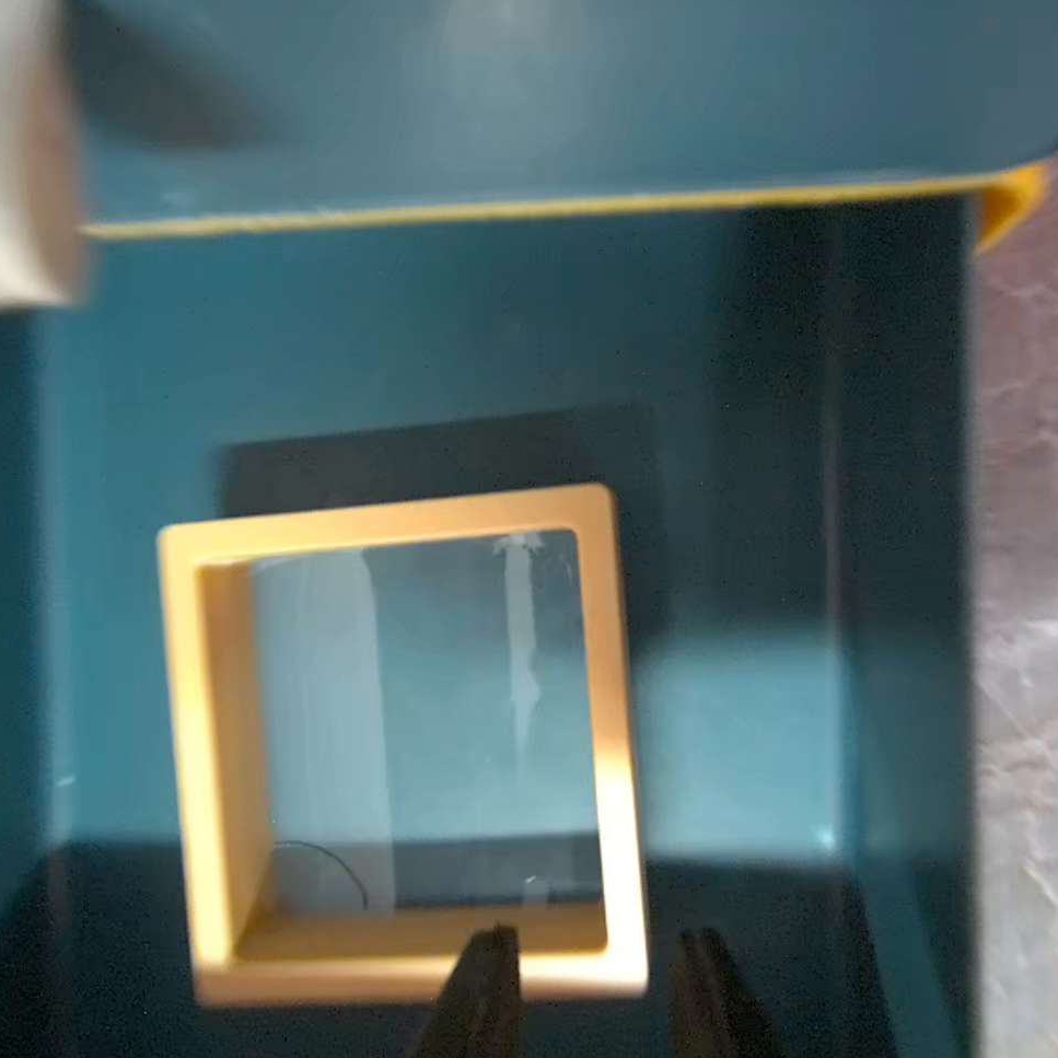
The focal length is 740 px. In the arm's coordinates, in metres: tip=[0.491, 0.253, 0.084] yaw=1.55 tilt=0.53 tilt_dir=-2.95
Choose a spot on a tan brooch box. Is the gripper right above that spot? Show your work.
Tan brooch box: pixel (400, 743)
Going straight down, the gripper lands at: (616, 862)
Gap right in the picture ≈ -0.050 m
Gap up in the picture ≈ 0.016 m
Picture right, in the arm's axes = (cos(yaw), sin(yaw)) = (cos(1.55), sin(1.55)) = (0.021, 1.000)
Picture up, in the arm's axes = (-sin(yaw), cos(yaw)) = (-1.000, 0.021)
Move = gap right × picture right + gap up × picture up = -0.050 × (0.021, 1.000) + 0.016 × (-1.000, 0.021) = (-0.017, -0.050) m
New position = tip + move = (0.491, 0.253) + (-0.017, -0.050) = (0.474, 0.203) m
Length of the move = √((-0.017)² + (-0.050)²) = 0.053 m
Lined up (within 0.02 m)? 0.053 ≥ 0.02, so no
